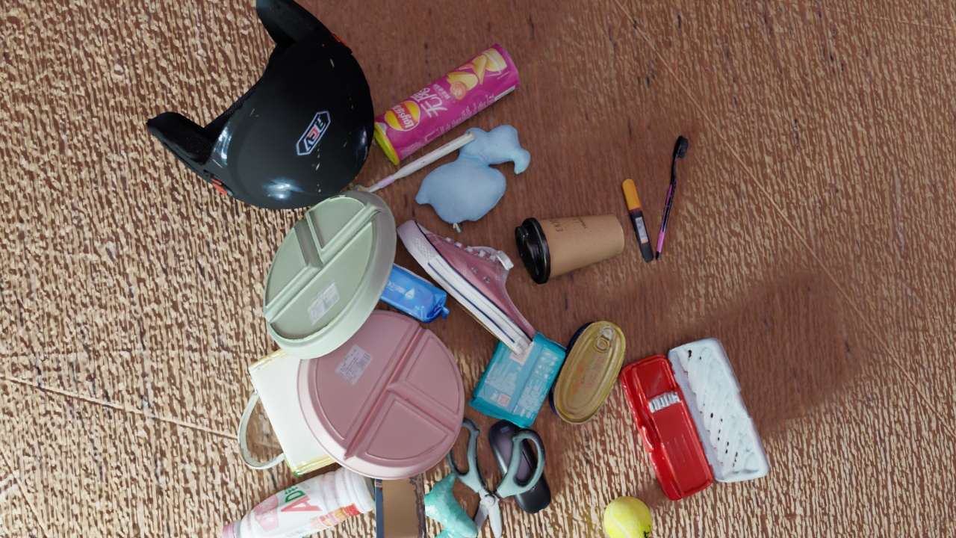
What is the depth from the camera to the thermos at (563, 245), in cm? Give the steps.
Edges: (520, 257), (618, 219)
True span across the view ≈ 14.5 cm
Span in pixels = sqrt((618 - 520)^2 + (257 - 219)^2) = 105 px
Focal length ≈ 690 px
Distance from the camera = focal length * true span / span in pixels = 690 * 14.5 / 105 = 95.3 cm
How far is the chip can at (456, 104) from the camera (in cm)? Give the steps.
Edges: (379, 145), (512, 60)
True span across the view ≈ 21.9 cm
Span in pixels = sqrt((512 - 379)^2 + (145 - 60)^2) = 158 px
Distance from the camera = focal length * true span / span in pixels = 690 * 21.9 / 158 = 95.6 cm
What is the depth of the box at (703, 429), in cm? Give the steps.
Edges: (675, 347), (727, 483)
True span across the view ≈ 20.3 cm
Span in pixels = sqrt((727 - 675)^2 + (483 - 347)^2) = 146 px
Distance from the camera = focal length * true span / span in pixels = 690 * 20.3 / 146 = 95.9 cm
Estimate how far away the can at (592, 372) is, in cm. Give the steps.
Edges: (608, 321), (568, 422)
True span across the view ≈ 15.1 cm
Span in pixels = sqrt((608 - 568)^2 + (422 - 321)^2) = 109 px
Distance from the camera = focal length * true span / span in pixels = 690 * 15.1 / 109 = 95.6 cm
